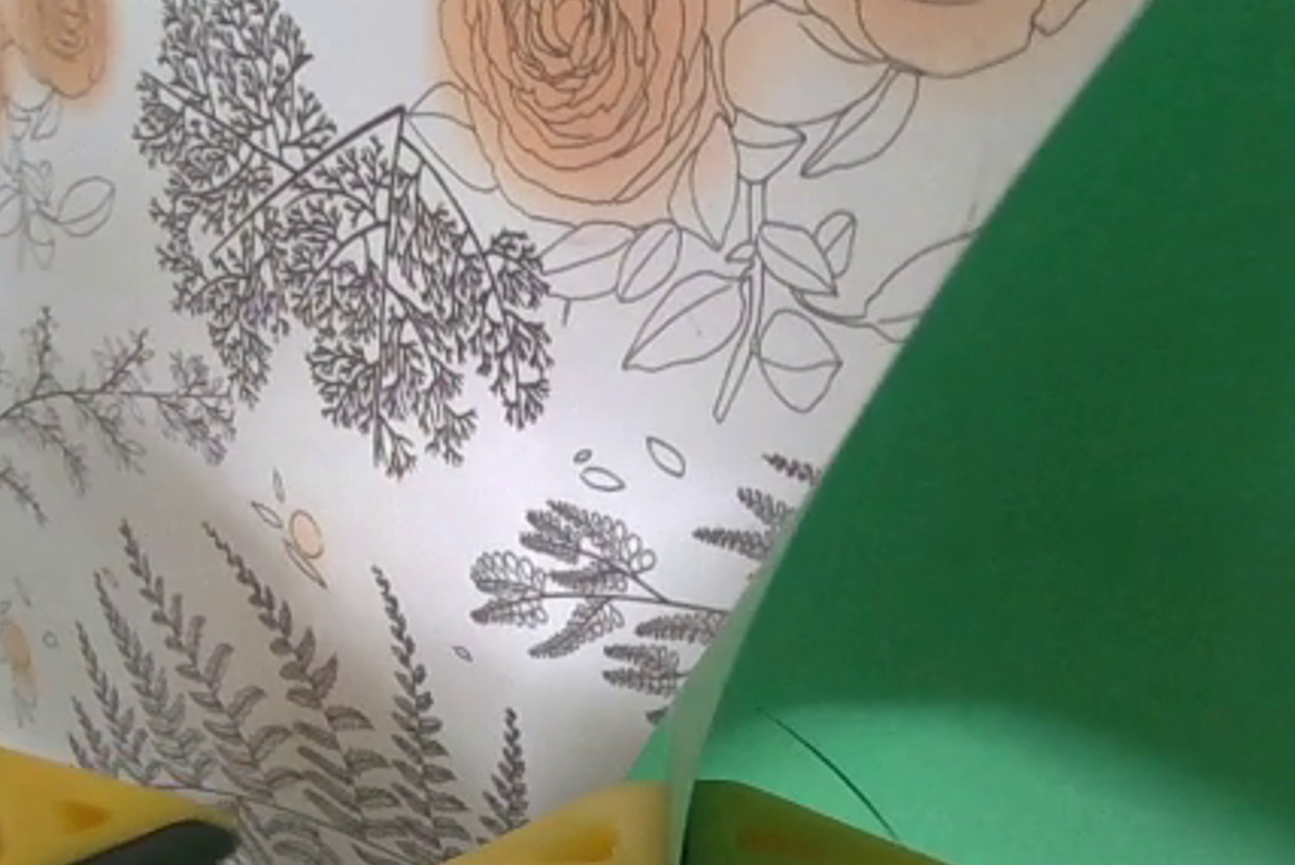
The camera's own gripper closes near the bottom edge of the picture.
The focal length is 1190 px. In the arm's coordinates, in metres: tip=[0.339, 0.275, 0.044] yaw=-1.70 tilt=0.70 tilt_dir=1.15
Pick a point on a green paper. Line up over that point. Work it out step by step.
Green paper: at (1193, 602)
Where the gripper would land: (859, 696)
Error right in the picture ≈ 0.028 m
Error up in the picture ≈ 0.017 m
Picture right, in the arm's axes = (cos(yaw), sin(yaw)) = (cos(-1.70), sin(-1.70)) = (-0.129, -0.992)
Picture up, in the arm's axes = (-sin(yaw), cos(yaw)) = (0.992, -0.129)
Move = error right · picture right + error up · picture up = 0.028 · (-0.129, -0.992) + 0.017 · (0.992, -0.129) = (0.013, -0.030) m
New position = tip + move = (0.339, 0.275) + (0.013, -0.030) = (0.352, 0.245) m
Length of the move = √(0.013² + (-0.030)²) = 0.033 m
Already lined up (within 0.02 m)? 0.033 ≥ 0.02, so no
